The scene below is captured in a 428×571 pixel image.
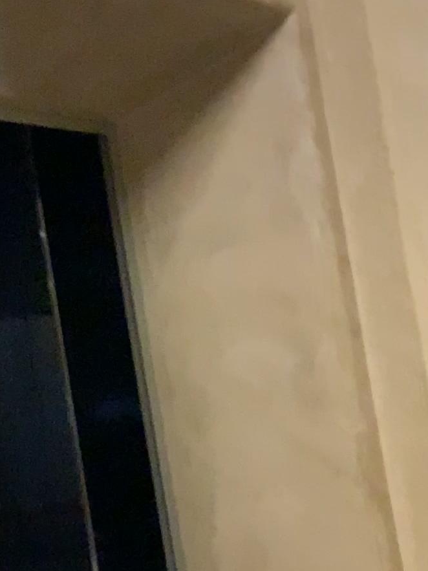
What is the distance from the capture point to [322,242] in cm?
307

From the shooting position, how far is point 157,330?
10.6ft

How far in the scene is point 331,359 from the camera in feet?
9.99

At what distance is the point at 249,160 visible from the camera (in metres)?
3.14

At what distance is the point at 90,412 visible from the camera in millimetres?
3351

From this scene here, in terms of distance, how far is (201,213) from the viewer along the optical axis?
3190 millimetres

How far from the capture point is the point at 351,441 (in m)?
3.01

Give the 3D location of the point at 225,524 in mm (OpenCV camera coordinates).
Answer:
(37, 729, 3124)

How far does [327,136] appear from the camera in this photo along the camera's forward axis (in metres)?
3.11

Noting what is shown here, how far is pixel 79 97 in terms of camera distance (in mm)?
3006
